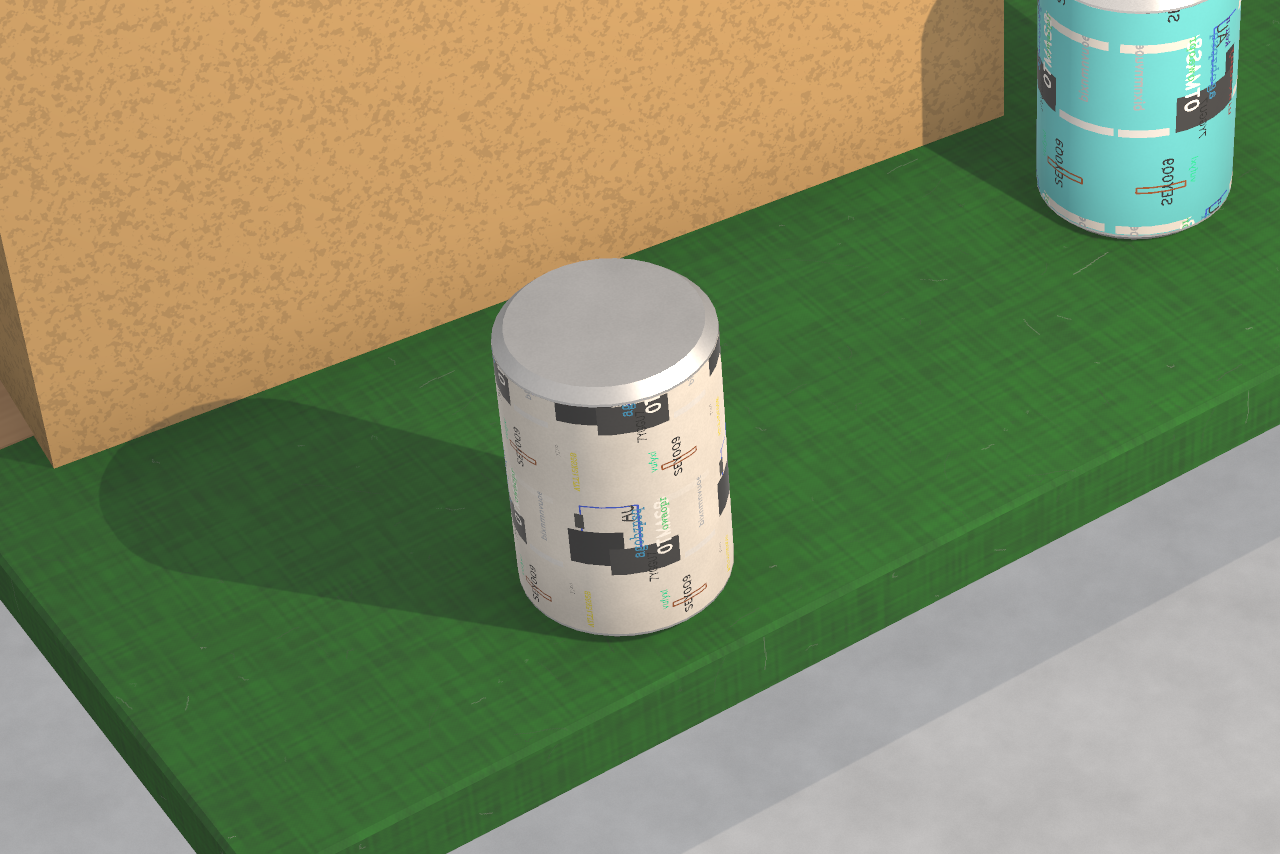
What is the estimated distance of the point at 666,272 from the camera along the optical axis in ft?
3.910

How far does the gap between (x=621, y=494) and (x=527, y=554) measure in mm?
56

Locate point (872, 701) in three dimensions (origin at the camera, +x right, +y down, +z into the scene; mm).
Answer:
(146, 173, 2284)

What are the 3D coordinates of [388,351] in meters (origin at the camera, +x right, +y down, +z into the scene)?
(-0.093, -0.028, 1.344)

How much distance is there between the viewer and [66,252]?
1254 millimetres

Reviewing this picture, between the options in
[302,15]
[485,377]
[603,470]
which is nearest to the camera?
[603,470]

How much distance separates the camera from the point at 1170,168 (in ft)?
4.397

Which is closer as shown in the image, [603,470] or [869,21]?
[603,470]

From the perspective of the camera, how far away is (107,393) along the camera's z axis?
1.298 metres

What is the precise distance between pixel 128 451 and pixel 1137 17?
394mm

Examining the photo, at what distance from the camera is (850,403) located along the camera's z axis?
1305mm

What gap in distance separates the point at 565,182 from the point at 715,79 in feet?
0.223

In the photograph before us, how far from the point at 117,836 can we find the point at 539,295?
1.130 m

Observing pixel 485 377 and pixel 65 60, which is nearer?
pixel 65 60

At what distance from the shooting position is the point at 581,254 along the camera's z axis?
136.7cm

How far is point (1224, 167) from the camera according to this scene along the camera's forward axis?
1.360m

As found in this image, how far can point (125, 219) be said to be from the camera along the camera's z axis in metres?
1.258
